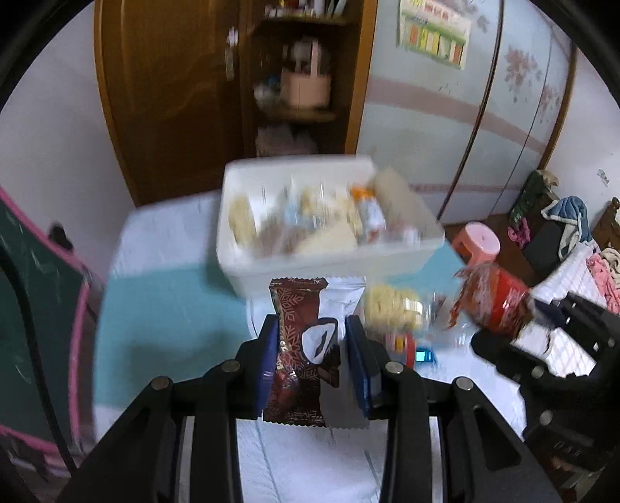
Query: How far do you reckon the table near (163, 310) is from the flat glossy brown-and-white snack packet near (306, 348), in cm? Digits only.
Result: 29.2
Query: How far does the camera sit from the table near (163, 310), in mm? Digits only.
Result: 304
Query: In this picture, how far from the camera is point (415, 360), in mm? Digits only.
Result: 243
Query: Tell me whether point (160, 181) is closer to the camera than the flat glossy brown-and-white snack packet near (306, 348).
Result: No.
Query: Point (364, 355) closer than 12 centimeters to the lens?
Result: Yes.
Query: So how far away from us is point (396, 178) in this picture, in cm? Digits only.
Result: 41.2
